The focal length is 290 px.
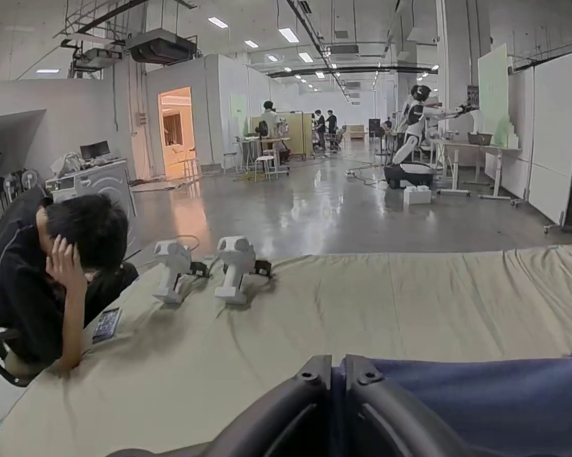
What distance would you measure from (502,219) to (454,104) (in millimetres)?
3276

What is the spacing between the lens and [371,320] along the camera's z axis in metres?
0.667

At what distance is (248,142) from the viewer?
652.6cm

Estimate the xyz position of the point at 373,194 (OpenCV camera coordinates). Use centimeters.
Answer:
(121.1, -48.7, 388.6)

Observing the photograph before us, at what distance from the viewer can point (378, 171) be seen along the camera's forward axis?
16.516ft

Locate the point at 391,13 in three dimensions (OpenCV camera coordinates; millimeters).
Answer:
(2315, -5338, 5497)

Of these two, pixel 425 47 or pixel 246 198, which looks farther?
pixel 425 47

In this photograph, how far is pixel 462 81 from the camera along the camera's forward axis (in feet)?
14.621

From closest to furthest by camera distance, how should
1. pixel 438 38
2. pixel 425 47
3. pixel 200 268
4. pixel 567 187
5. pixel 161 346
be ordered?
pixel 161 346 < pixel 200 268 < pixel 567 187 < pixel 438 38 < pixel 425 47

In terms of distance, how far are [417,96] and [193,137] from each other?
535.0 centimetres

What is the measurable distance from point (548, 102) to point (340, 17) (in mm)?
5716

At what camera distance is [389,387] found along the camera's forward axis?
74 mm

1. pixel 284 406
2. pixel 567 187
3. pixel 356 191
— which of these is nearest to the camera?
pixel 284 406

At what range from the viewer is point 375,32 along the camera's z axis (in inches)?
235.25

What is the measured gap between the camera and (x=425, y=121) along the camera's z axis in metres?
3.614

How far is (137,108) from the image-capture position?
6384 millimetres

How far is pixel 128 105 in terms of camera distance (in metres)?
6.080

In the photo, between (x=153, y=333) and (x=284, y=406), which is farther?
(x=153, y=333)

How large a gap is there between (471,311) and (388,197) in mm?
3221

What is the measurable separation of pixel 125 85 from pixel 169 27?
5.555 feet

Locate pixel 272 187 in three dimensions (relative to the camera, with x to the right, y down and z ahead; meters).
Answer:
(-0.236, -0.669, 4.790)

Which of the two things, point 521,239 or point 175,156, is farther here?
point 175,156

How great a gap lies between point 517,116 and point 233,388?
4.291m
